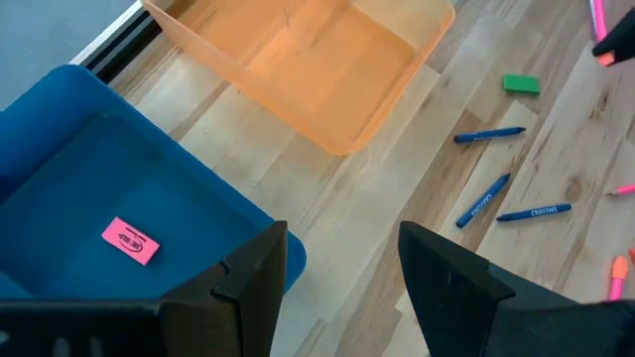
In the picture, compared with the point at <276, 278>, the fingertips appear higher.
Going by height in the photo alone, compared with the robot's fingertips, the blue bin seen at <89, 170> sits higher.
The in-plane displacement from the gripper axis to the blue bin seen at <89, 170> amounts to 0.23 meters left and 0.04 meters down.
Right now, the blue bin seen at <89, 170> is 0.30 meters from the gripper tips.
